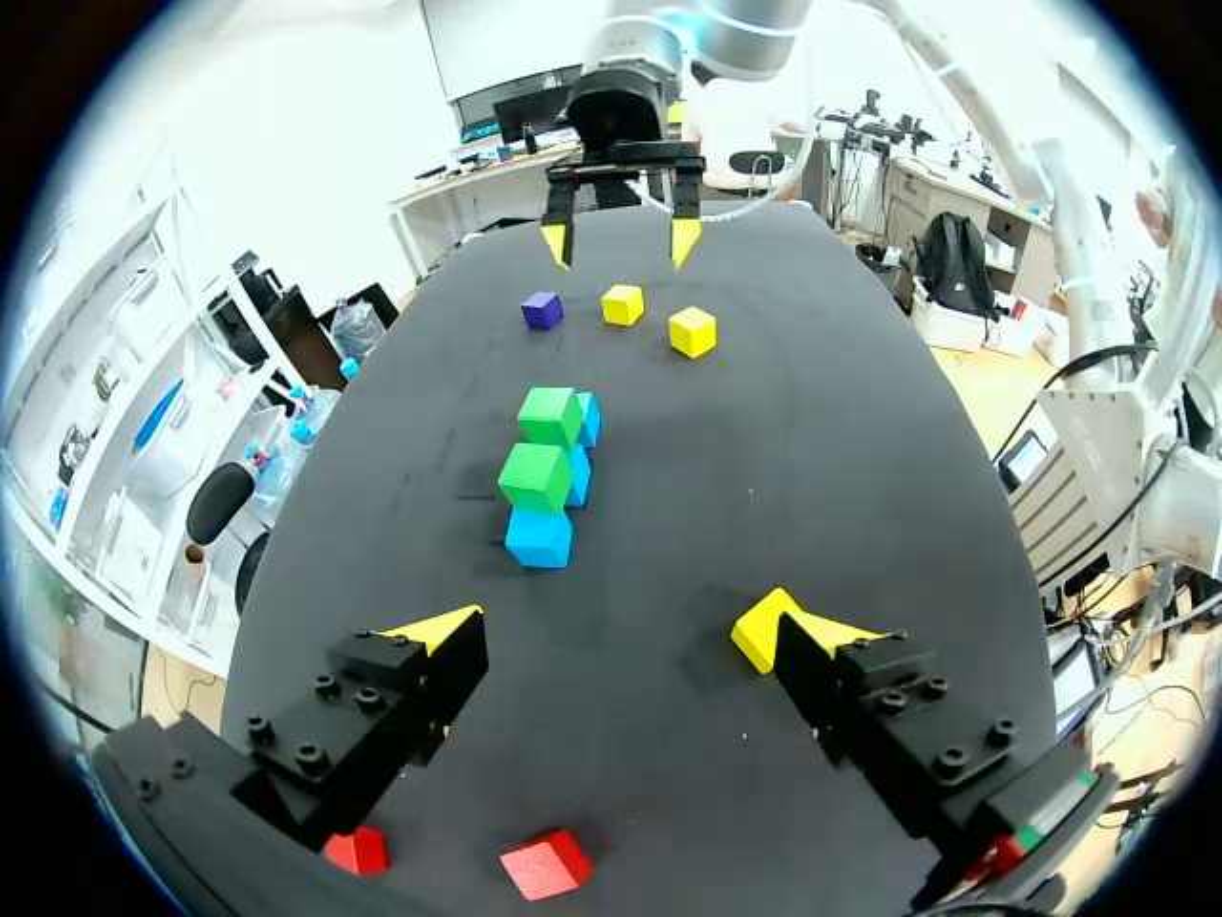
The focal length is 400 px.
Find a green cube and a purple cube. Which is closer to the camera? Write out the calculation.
Green cube: at (537, 476), depth ≈ 21.3 cm
Purple cube: at (541, 310), depth ≈ 38.5 cm
Depths: 21.3 < 38.5
Closer: green cube
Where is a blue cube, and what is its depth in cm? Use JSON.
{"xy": [541, 535], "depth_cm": 22.3}
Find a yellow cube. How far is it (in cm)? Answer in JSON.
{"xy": [694, 329], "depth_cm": 32.1}
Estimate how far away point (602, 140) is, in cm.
24.9
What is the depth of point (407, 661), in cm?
6.1
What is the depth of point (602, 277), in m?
0.465
